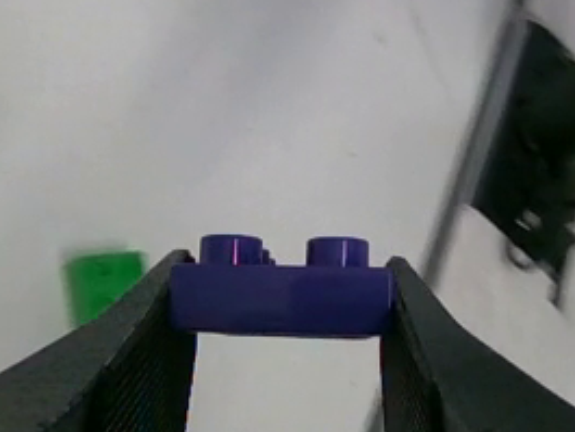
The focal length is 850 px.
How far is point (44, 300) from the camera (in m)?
0.37
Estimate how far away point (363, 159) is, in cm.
52.3
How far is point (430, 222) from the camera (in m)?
0.54
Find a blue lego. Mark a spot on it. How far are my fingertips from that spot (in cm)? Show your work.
Where the fingertips would meet: at (286, 269), depth ≈ 14.9 cm
Blue lego: at (233, 291), depth ≈ 11.8 cm
Ahead = object depth - fingertip depth = 11.8 - 14.9 = -3.1 cm
Right of the fingertips ≈ -0.6 cm
Down from the fingertips ≈ 0.0 cm
Distance = √(ahead² + right² + down²) = √((-3.1)² + (-0.6)² + 0.0²) = 3.2 cm
